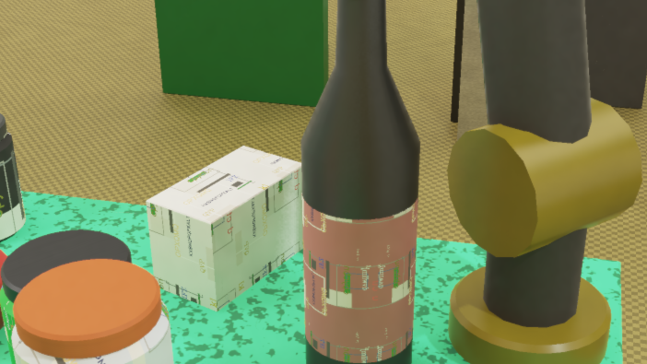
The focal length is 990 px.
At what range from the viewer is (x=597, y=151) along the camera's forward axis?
656 millimetres

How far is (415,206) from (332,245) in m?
0.059

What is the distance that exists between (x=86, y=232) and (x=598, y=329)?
0.365m

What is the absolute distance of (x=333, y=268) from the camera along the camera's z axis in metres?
0.634

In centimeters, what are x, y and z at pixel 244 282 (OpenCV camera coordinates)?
(-6.4, 8.2, 80.9)

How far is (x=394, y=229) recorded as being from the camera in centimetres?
62.3

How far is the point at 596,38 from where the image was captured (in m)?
2.655

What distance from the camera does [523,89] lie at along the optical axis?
0.640m

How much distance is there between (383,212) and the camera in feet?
2.011

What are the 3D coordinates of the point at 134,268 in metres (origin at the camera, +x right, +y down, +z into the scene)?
(-0.108, 0.049, 0.563)

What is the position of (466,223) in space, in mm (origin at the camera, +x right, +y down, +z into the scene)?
(101, 29, 695)

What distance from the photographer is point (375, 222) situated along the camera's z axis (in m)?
0.614

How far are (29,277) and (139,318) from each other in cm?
13.6

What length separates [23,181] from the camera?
236.5 cm

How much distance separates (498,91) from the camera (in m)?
0.653

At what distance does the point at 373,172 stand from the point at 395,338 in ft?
0.426

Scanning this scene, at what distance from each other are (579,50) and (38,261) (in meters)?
0.376
